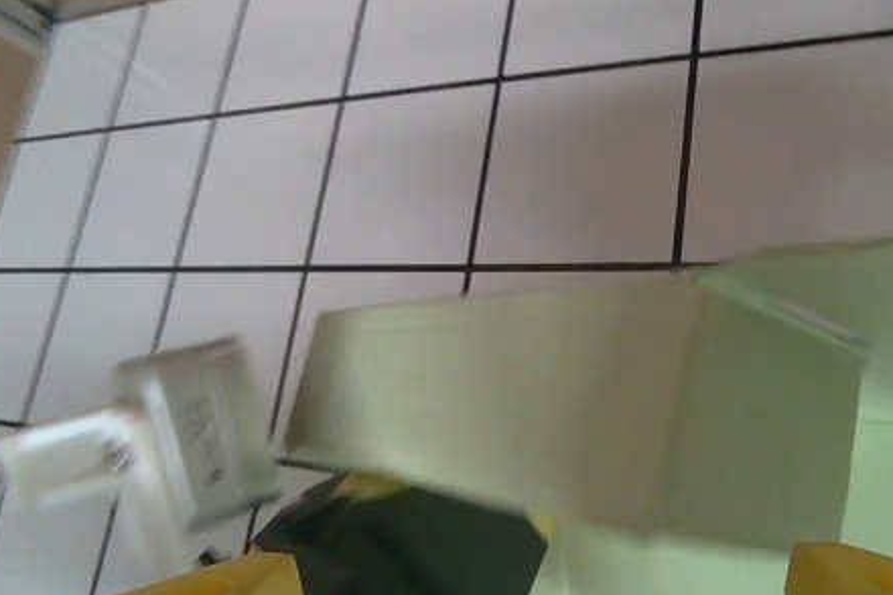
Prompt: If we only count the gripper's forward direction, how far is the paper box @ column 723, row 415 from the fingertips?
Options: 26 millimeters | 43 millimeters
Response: 26 millimeters

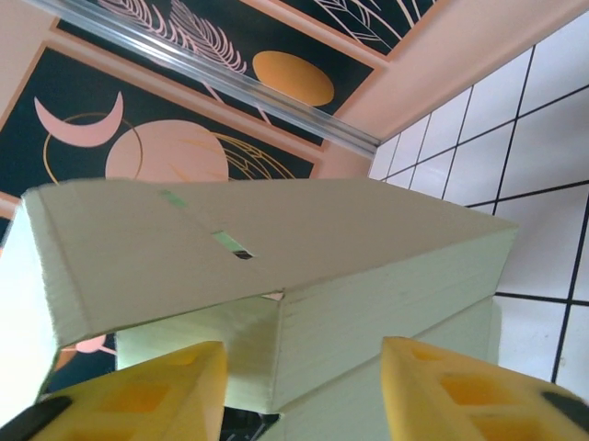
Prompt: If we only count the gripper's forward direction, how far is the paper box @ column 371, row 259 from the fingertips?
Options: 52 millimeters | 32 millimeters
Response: 32 millimeters

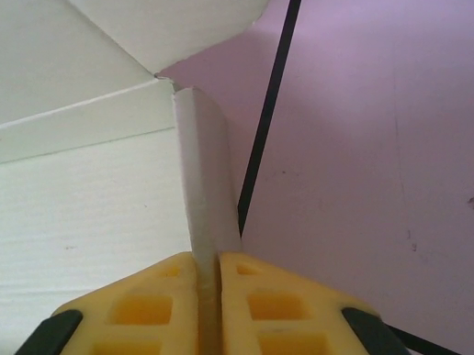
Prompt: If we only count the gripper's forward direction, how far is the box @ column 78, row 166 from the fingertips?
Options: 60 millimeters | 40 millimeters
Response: 60 millimeters

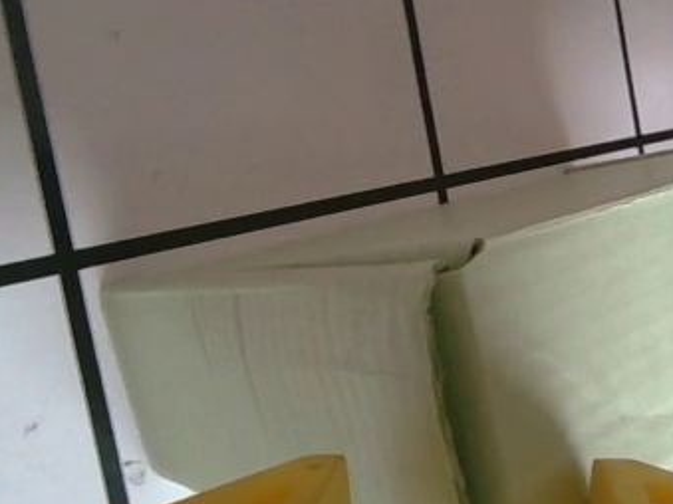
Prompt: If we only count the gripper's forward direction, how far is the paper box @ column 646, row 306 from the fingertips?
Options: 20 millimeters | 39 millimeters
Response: 20 millimeters

